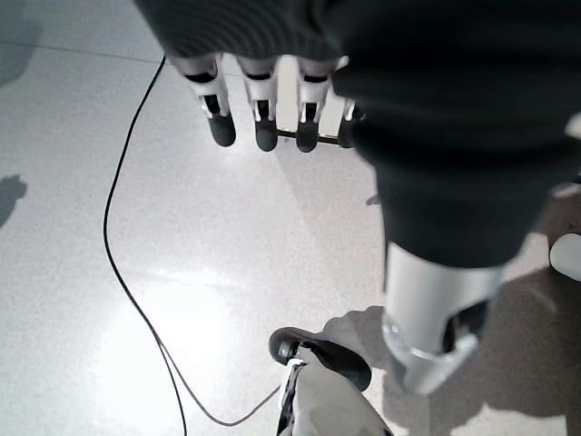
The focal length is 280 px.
The actual distance between point (142, 133) and point (349, 163) is close to 19.7 inches.
Seen from the camera, point (142, 385) lies at a depth of 20.0 inches.
From the camera, point (142, 133) is more distant than point (31, 311) by 4.6 inches.
Measured from the camera, point (349, 163) is 25.3 inches away.
Measured point to point, point (93, 166) and point (31, 311) are 13.0 inches apart.
From the camera, point (27, 93) is more distant than point (71, 233) by 4.6 inches.
From the viewpoint of this photo, point (93, 166) is 25.5 inches away.
